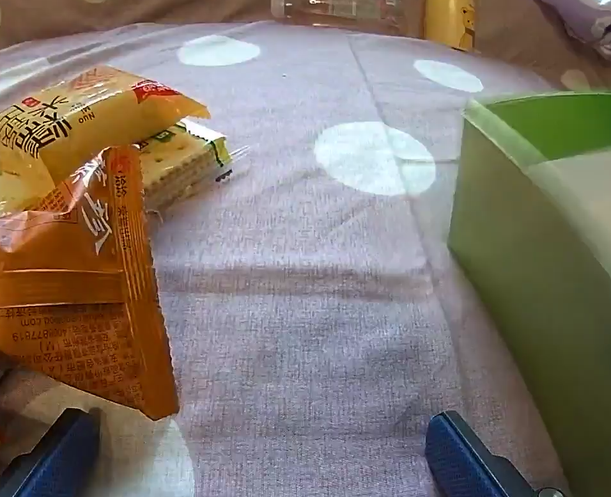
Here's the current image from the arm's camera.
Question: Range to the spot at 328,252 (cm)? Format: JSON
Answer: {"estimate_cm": 14.9}

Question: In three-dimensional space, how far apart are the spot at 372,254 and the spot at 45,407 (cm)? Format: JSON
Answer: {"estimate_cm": 12.7}

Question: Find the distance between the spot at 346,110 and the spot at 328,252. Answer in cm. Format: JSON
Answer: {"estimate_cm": 12.7}

